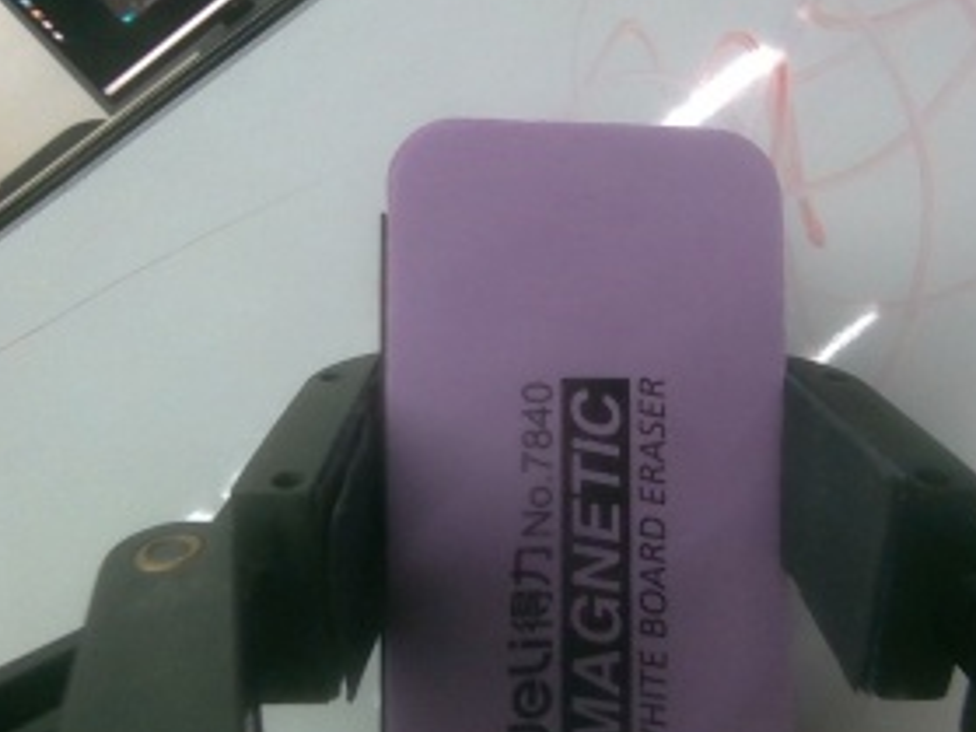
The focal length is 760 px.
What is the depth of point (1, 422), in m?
0.127
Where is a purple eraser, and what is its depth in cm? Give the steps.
Location: (589, 604)
Edge pixels: (390, 453), (778, 453)
Span in pixels = 778 − 390 = 388 px
Real span ≈ 4.7 cm
Distance from the camera = focal length × real span / span in pixels = 760 × 4.7 / 388 = 9.2 cm
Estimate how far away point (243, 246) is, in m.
0.126
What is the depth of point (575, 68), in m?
0.124
